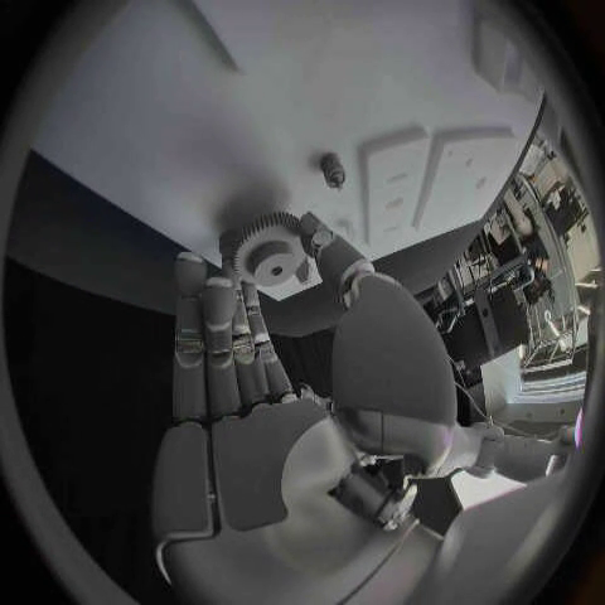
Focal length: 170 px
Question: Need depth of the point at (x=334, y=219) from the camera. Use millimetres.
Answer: I'd say 154 millimetres.

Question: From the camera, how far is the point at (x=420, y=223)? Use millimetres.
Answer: Around 169 millimetres.

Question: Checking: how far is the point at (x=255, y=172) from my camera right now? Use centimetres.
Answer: The camera is 9.8 centimetres from the point at (x=255, y=172).

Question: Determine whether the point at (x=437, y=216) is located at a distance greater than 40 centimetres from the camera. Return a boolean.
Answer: False

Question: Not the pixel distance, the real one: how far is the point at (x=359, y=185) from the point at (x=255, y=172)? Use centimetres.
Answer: 8.3 centimetres or so.

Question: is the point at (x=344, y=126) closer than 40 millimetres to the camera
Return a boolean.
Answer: False

